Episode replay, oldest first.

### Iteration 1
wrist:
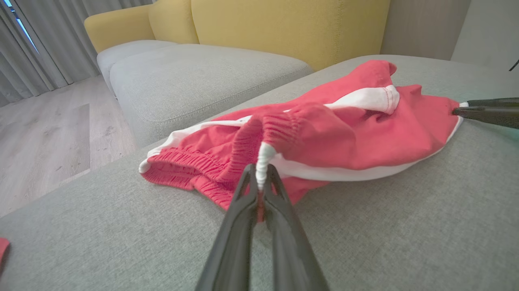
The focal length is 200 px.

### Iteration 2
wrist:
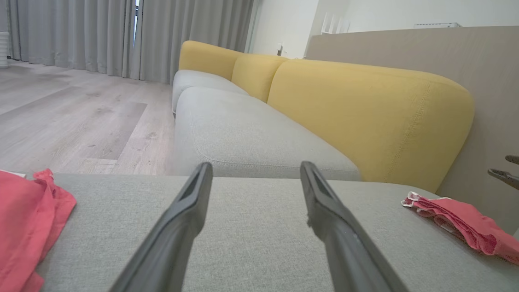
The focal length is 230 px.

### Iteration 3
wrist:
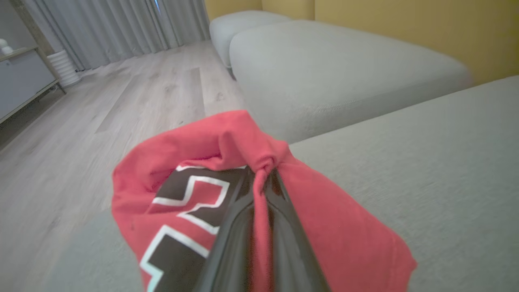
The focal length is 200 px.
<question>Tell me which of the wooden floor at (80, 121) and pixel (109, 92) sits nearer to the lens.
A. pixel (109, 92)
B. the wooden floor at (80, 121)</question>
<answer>B</answer>
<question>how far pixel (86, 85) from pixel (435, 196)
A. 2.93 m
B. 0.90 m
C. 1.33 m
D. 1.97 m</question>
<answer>A</answer>
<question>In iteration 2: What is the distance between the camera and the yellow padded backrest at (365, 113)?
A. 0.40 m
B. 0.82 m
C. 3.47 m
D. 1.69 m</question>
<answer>B</answer>
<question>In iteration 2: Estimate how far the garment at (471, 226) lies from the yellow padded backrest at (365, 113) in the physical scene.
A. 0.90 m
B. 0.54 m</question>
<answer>B</answer>
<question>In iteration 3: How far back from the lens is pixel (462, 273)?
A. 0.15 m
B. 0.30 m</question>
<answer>A</answer>
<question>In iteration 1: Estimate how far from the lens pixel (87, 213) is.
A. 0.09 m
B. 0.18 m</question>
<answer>B</answer>
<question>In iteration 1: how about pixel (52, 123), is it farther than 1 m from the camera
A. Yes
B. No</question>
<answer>A</answer>
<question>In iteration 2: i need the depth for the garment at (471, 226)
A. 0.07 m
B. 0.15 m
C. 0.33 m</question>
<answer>C</answer>
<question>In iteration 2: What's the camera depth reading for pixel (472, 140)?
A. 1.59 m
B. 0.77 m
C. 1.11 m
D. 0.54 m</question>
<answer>B</answer>
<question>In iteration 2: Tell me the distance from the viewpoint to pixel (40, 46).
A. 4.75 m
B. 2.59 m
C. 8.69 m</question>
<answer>B</answer>
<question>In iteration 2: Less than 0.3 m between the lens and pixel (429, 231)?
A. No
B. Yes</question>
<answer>A</answer>
